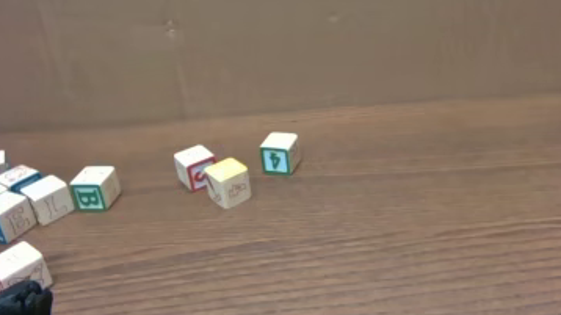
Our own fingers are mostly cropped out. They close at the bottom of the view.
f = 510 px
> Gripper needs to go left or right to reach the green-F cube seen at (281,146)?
left
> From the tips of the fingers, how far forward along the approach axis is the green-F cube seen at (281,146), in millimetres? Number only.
359
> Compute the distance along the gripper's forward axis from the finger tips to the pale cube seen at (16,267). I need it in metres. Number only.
0.209
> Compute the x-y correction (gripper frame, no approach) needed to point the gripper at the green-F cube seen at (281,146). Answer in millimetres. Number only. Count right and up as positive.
-39, -150
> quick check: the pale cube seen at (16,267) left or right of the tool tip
left
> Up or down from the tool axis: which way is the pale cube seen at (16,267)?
down
